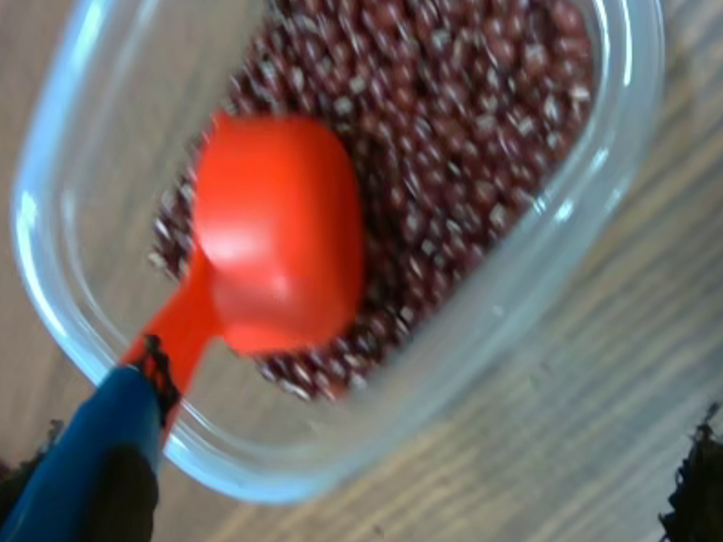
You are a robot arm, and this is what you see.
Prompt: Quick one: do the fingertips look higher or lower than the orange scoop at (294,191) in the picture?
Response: lower

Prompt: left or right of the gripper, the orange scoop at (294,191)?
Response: left

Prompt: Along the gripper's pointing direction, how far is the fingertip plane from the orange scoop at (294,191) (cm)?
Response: 5.6

